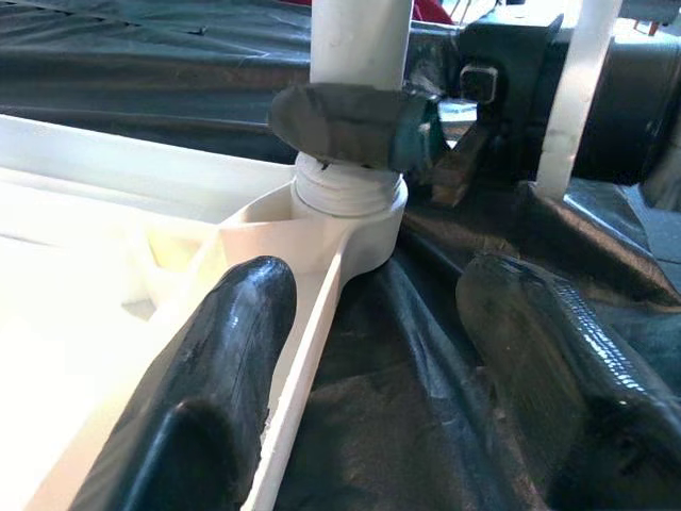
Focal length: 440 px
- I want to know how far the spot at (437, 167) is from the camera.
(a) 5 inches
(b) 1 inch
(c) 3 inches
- (a)
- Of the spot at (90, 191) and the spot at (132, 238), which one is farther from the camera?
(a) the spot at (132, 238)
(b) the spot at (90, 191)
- (b)
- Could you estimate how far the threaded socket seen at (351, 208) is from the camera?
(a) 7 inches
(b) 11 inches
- (a)
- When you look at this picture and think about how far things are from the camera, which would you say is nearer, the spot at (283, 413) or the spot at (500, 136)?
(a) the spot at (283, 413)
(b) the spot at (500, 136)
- (a)
